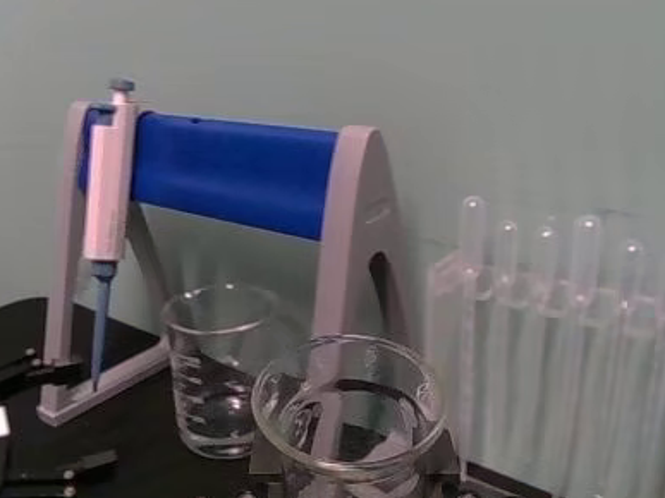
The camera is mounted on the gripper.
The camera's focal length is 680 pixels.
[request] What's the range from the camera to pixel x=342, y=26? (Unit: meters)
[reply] 0.49 m
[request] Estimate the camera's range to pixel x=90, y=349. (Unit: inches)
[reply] 28 in
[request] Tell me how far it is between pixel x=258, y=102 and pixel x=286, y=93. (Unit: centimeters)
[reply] 3 cm
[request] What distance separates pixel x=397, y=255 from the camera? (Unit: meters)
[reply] 0.46 m
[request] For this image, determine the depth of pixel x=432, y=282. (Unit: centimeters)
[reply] 42 cm
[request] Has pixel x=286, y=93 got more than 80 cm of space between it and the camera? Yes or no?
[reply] no
